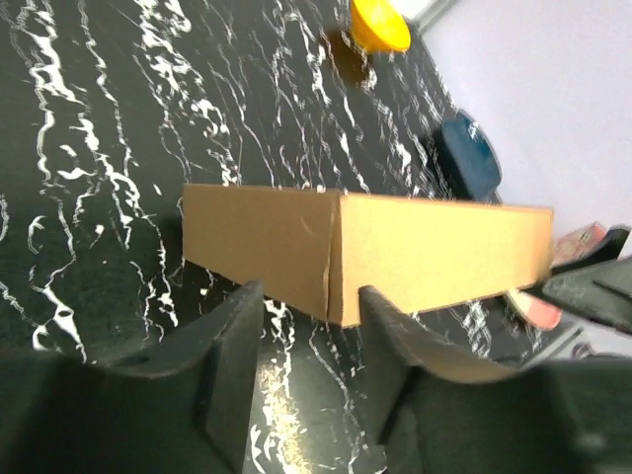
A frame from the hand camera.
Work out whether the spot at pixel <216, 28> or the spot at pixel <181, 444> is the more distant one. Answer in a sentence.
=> In this photo, of the spot at pixel <216, 28> and the spot at pixel <181, 444>, the more distant one is the spot at pixel <216, 28>.
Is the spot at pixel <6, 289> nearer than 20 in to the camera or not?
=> Yep
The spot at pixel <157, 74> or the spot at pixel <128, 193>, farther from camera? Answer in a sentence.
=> Of the pair the spot at pixel <157, 74> and the spot at pixel <128, 193>, the one farther out is the spot at pixel <157, 74>.
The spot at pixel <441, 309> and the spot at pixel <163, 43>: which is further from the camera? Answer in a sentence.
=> Comparing the spot at pixel <441, 309> with the spot at pixel <163, 43>, the object at greater depth is the spot at pixel <441, 309>.
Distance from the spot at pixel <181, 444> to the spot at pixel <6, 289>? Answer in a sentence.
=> The direct distance between the spot at pixel <6, 289> and the spot at pixel <181, 444> works out to 9.6 in.
